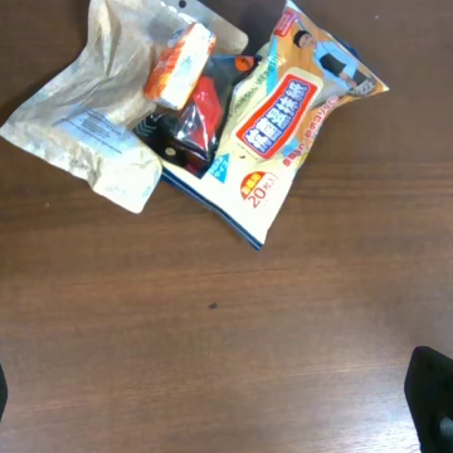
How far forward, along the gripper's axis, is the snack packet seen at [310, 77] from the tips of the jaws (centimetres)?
33.7 cm
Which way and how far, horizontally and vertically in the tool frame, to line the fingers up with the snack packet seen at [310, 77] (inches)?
3.7 in right, then 1.2 in up
